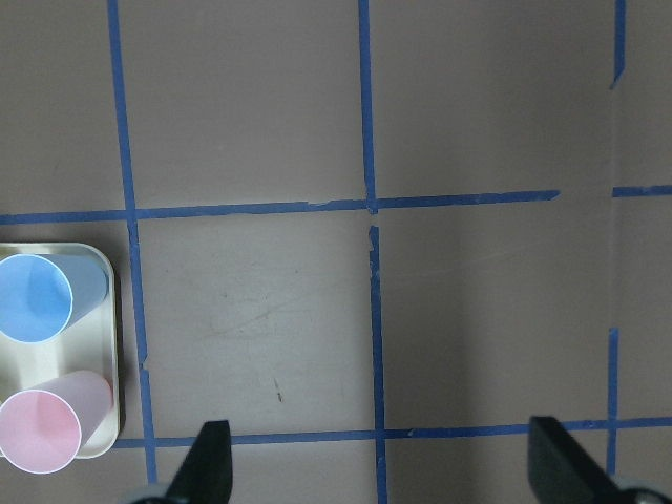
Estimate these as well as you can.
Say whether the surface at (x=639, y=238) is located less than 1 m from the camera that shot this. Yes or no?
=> Yes
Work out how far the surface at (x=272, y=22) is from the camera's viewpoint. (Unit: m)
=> Approx. 0.467 m
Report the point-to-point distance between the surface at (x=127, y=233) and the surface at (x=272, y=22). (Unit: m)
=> Approx. 0.251 m
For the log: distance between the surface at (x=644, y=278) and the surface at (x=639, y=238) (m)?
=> Approx. 0.041 m
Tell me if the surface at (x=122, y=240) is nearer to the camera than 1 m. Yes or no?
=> Yes
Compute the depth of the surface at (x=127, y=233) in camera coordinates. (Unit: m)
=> Approx. 0.490 m
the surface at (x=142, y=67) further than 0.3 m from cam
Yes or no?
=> Yes
